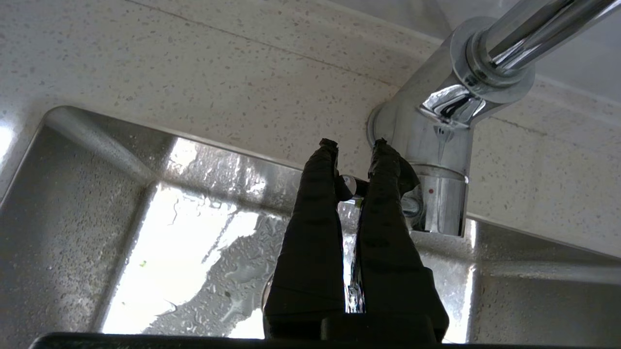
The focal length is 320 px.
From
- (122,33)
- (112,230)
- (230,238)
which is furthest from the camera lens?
(230,238)

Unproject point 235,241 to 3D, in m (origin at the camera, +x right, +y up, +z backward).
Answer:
(-0.100, -0.079, -0.416)

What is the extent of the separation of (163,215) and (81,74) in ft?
0.726

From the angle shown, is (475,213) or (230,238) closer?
(475,213)

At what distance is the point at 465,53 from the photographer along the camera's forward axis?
5.87 inches

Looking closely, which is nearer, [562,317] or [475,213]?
[475,213]

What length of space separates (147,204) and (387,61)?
328mm

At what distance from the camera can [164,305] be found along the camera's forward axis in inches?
15.48

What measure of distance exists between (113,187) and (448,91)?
0.309 m

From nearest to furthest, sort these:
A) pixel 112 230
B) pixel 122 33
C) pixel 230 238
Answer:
pixel 122 33 → pixel 112 230 → pixel 230 238

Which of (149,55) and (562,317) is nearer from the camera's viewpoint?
(149,55)

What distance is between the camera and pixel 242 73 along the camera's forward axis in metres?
0.239

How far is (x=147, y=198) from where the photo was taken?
15.38 inches

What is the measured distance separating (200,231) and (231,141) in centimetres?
21.8

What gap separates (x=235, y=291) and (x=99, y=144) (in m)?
0.239

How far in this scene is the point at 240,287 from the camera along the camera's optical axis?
1.337 ft

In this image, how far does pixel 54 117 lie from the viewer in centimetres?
21.9

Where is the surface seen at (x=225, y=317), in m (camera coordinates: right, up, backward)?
(-0.109, -0.172, -0.400)

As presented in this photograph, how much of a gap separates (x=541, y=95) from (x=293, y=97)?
0.195 meters

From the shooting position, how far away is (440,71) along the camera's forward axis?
0.523ft

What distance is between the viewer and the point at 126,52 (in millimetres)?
230

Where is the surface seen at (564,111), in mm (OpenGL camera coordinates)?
(201, 56, -250)

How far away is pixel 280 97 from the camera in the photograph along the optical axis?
24.1 centimetres
